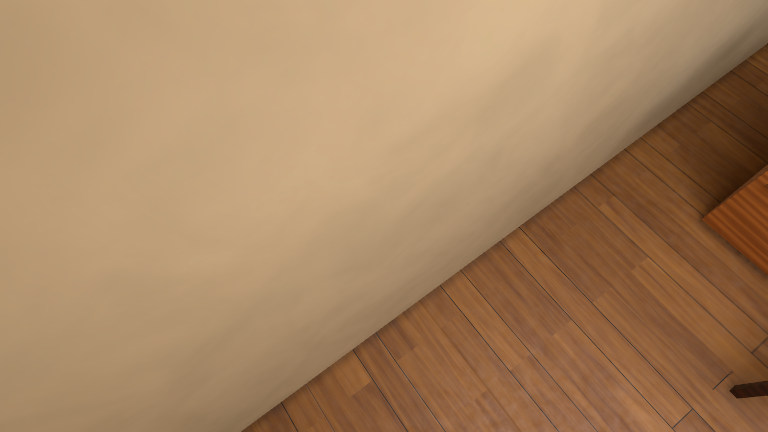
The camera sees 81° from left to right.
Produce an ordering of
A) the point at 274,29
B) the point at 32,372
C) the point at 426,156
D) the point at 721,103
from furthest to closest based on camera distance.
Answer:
the point at 721,103, the point at 426,156, the point at 32,372, the point at 274,29

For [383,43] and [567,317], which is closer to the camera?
[383,43]

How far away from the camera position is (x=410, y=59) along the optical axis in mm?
739

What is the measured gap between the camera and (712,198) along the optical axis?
2.338 metres

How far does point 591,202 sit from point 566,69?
1.386 meters

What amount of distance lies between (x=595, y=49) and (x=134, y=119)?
112.1 centimetres

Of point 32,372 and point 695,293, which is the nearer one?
point 32,372

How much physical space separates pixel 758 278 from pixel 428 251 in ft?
5.584

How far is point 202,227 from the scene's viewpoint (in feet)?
2.419

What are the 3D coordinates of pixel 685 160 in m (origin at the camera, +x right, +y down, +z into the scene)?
(1.633, -0.301, 2.443)

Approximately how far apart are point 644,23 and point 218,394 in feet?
5.480

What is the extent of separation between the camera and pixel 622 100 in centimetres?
171.9

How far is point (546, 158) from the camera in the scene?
5.515ft

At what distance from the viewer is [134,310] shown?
797 millimetres

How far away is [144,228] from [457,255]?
1.492m

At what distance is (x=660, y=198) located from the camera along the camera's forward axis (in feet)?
7.725

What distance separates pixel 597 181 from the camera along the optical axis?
2418mm

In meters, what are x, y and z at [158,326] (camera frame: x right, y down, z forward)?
(-0.444, 0.218, 0.888)

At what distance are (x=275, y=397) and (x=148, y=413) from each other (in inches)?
30.39

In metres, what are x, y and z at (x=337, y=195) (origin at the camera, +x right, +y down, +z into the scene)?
(-0.096, -0.042, 0.930)

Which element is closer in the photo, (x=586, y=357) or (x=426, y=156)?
(x=426, y=156)

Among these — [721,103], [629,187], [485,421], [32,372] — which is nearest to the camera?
[32,372]

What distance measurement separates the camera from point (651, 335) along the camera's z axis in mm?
2063
